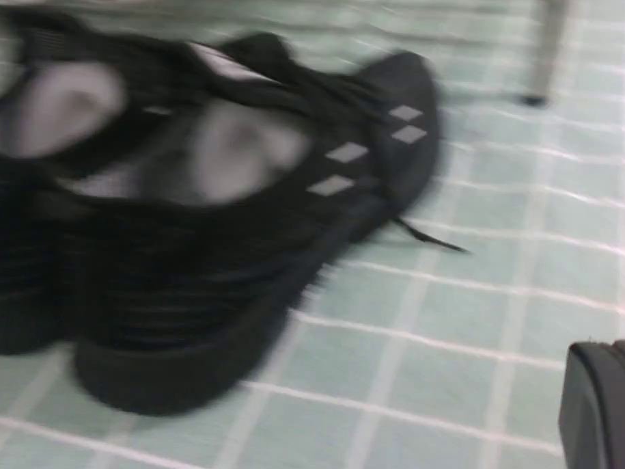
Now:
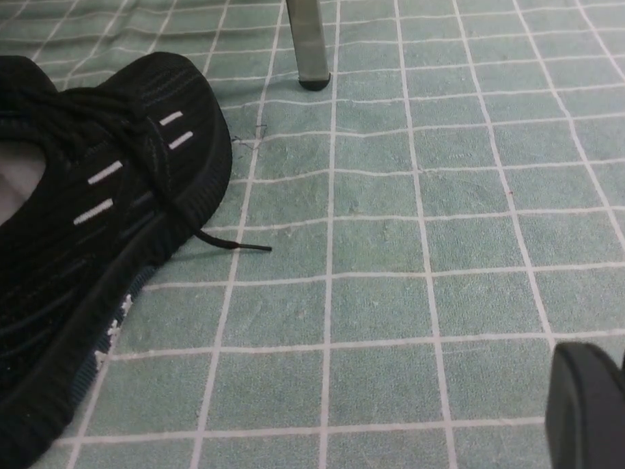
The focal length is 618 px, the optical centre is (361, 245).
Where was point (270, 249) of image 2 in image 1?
[463, 251]
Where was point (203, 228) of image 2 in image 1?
[401, 216]
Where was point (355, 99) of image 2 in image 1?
[575, 120]
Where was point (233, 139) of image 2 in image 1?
[441, 138]
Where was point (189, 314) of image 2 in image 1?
[379, 294]
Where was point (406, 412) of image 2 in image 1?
hidden
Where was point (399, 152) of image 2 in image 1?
[614, 180]
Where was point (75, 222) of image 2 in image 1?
[308, 190]
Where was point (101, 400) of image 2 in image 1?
[292, 352]
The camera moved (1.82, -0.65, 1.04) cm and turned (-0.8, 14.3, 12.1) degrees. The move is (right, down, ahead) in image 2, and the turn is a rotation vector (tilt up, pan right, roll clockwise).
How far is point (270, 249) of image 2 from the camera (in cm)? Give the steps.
Match in image 1: (463, 251)
Lens distortion: small
With the camera's turn undone = (463, 251) rotated by (0.8, -14.3, -12.1) degrees = (307, 237)
Parallax in x = 307 − 270 = 37 px
Pixels from centre = 307 − 361 = -54 px
Depth = (focal length × move right − pixels from centre × move ahead) / parallax = (618 × 1.82 − (-54) × 1.04) / 37 = (1124.76 − (-56.16)) / 37 = 1180.92 / 37 = 31.9 cm
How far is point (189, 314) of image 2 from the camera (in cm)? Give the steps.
Match in image 1: (379, 294)
Lens distortion: small
With the camera's turn undone = (379, 294) rotated by (0.8, -14.3, -12.1) degrees = (233, 298)
Parallax in x = 233 − 189 = 44 px
Pixels from centre = 233 − 361 = -128 px
Depth = (focal length × move right − pixels from centre × move ahead) / parallax = (618 × 1.82 − (-128) × 1.04) / 44 = (1124.76 − (-133.12)) / 44 = 1257.88 / 44 = 28.6 cm
